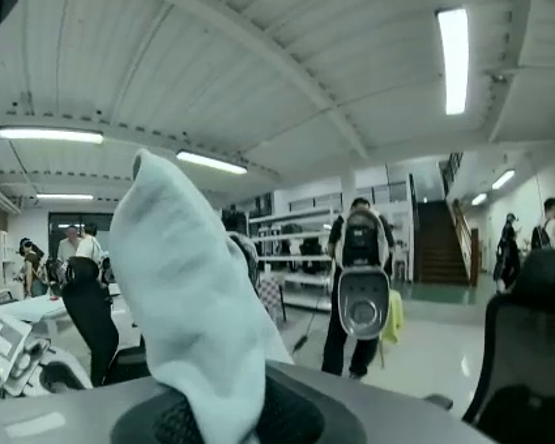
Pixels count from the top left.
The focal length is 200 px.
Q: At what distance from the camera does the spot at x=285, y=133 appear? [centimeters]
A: 297.3 centimeters
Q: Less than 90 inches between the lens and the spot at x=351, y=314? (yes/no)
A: yes
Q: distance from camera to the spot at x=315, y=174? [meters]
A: 4.126 meters
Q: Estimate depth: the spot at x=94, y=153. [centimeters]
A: 242.0 centimeters
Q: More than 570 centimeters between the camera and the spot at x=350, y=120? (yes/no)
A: no
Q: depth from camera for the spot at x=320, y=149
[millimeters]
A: 3509 millimeters
